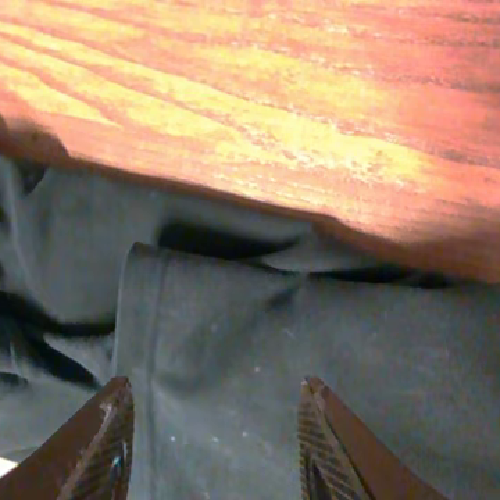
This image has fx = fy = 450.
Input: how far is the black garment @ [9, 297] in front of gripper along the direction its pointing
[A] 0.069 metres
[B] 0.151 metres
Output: [B]
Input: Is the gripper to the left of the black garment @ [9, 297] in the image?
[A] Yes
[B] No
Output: [B]
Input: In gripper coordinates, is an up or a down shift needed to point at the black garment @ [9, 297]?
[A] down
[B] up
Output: [A]
